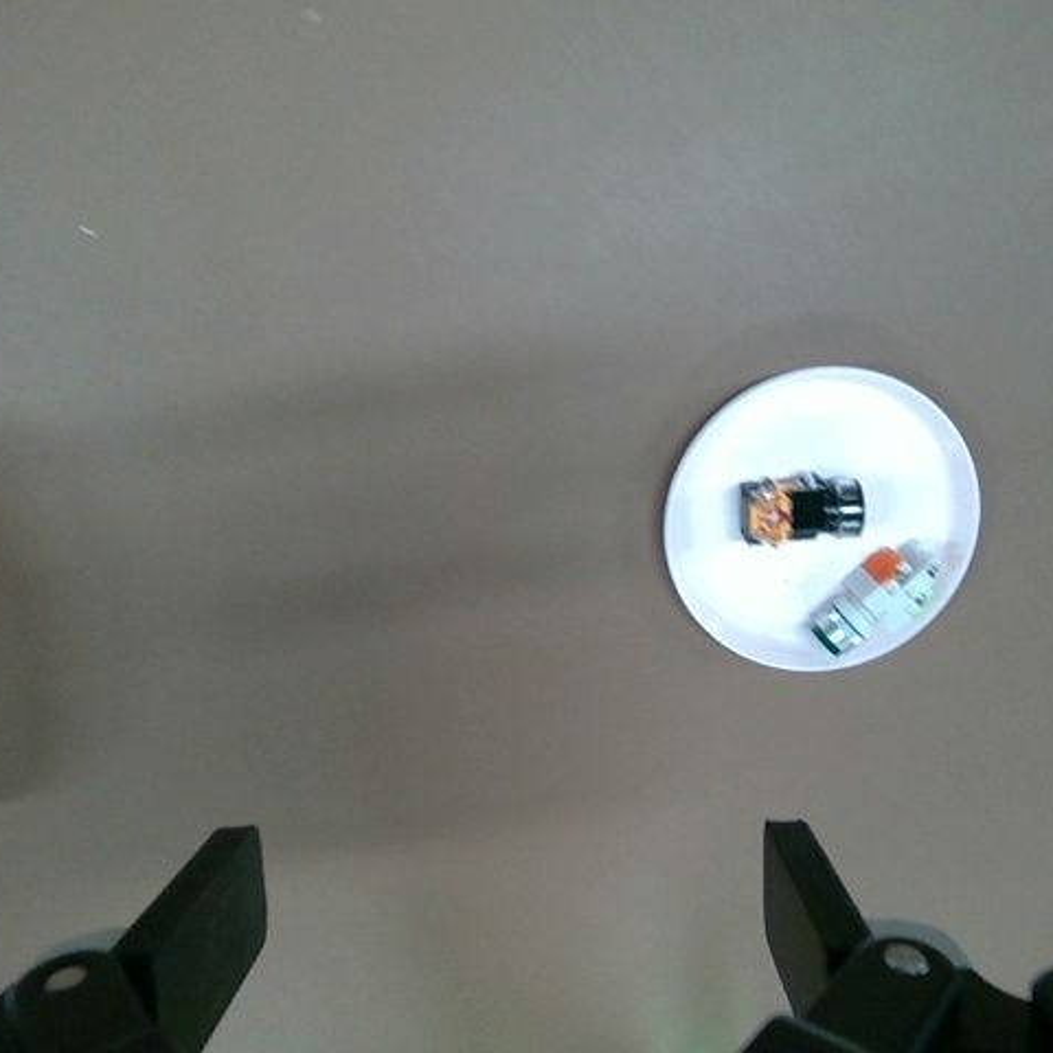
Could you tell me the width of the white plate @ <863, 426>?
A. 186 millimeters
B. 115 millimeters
A.
